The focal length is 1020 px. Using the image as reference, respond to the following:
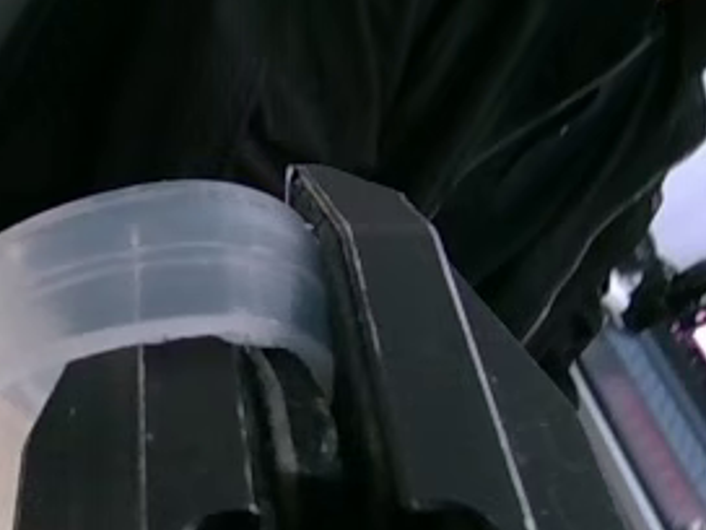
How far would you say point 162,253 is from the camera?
0.073 meters

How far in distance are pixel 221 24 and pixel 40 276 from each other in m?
0.593

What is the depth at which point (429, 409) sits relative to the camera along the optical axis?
0.065 metres

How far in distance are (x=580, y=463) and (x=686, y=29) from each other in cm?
84.0

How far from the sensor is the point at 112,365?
0.217 ft

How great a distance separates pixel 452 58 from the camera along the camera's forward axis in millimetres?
716

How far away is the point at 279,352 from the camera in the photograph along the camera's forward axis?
0.235ft

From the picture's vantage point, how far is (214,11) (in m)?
0.642

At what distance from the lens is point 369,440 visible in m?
0.064

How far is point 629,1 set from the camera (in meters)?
0.762

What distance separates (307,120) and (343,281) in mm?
616

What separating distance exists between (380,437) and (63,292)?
0.026m

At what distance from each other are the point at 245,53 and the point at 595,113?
314 millimetres

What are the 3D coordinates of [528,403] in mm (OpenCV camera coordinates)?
(11, 9, 68)

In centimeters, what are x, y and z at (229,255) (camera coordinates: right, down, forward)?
(-0.9, -0.1, 7.3)

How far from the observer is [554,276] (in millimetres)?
876

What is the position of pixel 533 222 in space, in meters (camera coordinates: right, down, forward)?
(0.140, -0.035, 0.849)
